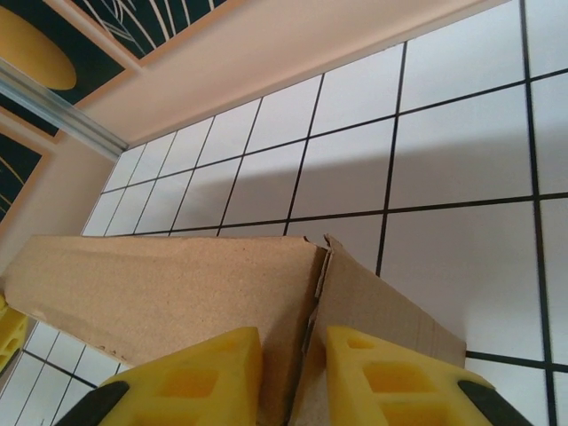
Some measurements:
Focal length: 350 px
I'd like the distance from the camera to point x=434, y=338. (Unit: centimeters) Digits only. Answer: 17.1
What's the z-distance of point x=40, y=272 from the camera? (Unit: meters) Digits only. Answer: 0.231
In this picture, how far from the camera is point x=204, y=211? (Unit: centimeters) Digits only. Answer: 44.0
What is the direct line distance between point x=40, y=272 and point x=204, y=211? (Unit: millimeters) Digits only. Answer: 223
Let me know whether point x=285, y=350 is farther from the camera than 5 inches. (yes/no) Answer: No
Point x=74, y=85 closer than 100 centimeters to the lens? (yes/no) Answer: Yes
